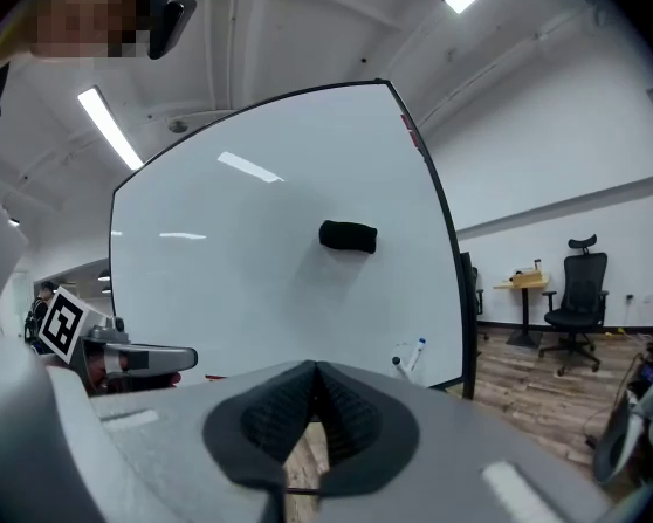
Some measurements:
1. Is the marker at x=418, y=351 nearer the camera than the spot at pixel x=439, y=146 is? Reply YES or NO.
YES.
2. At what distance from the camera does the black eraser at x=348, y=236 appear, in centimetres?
Around 35.3 centimetres.
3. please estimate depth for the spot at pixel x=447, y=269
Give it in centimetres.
It's about 37.5 centimetres away.
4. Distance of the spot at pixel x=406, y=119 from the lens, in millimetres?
It's 409 millimetres away.
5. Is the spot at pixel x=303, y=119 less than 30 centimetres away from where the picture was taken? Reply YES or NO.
NO.
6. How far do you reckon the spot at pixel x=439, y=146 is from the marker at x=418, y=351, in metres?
3.361 metres or so.
